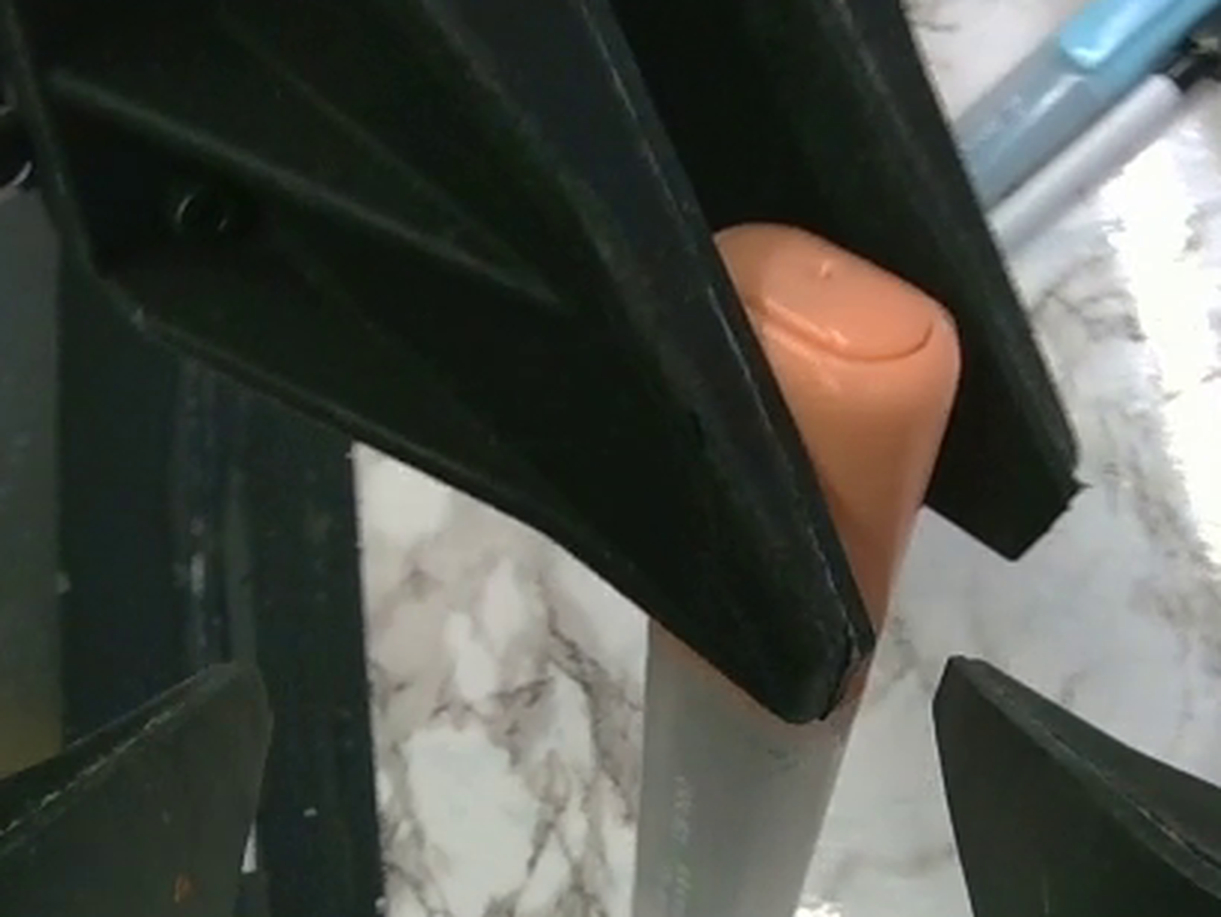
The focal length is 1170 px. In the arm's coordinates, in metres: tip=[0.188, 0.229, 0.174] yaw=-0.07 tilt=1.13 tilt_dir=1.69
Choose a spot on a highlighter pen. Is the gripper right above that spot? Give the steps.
Highlighter pen: at (1118, 40)
Where the gripper would land: (862, 744)
Offset right in the image ≈ 0.077 m
Offset up in the image ≈ 0.165 m
Image right, in the arm's axes = (cos(yaw), sin(yaw)) = (cos(-0.07), sin(-0.07)) = (0.998, -0.070)
Image up, in the arm's axes = (-sin(yaw), cos(yaw)) = (0.070, 0.998)
Move = offset right * image right + offset up * image up = 0.077 * (0.998, -0.070) + 0.165 * (0.070, 0.998) = (0.088, 0.159) m
Goal = tip + move = (0.188, 0.229) + (0.088, 0.159) = (0.276, 0.388) m
Distance to move = sqrt(0.088^2 + 0.159^2) = 0.182 m
Lined up (within 0.02 m)? 0.182 >= 0.02, so no
